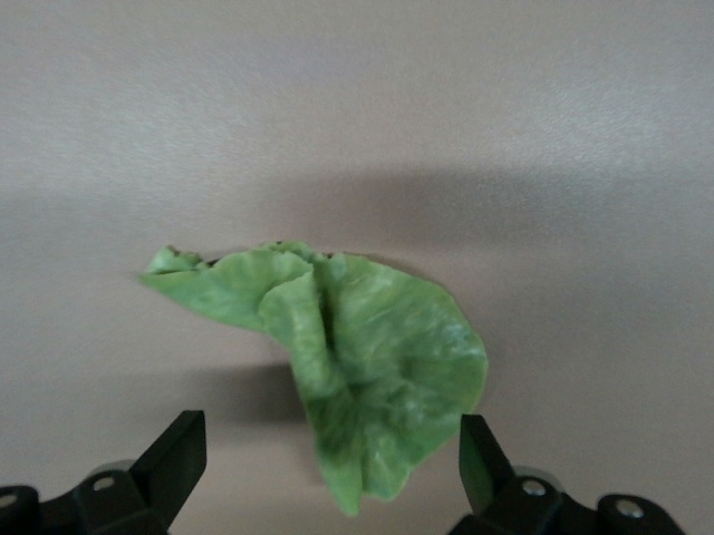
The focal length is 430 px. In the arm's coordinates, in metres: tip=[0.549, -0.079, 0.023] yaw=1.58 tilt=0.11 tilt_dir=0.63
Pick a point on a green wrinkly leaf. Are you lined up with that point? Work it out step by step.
Green wrinkly leaf: pixel (387, 357)
Going straight down, the gripper lands at: (333, 417)
Offset right in the picture ≈ 0.024 m
Offset up in the picture ≈ 0.022 m
Picture right, in the arm's axes = (cos(yaw), sin(yaw)) = (cos(1.58), sin(1.58)) = (-0.009, 1.000)
Picture up, in the arm's axes = (-sin(yaw), cos(yaw)) = (-1.000, -0.009)
Move = offset right × picture right + offset up × picture up = 0.024 × (-0.009, 1.000) + 0.022 × (-1.000, -0.009) = (-0.022, 0.024) m
Target = tip + move = (0.549, -0.079) + (-0.022, 0.024) = (0.527, -0.055) m
Length of the move = √((-0.022)² + 0.024²) = 0.033 m
Lined up (within 0.02 m)? 0.033 ≥ 0.02, so no
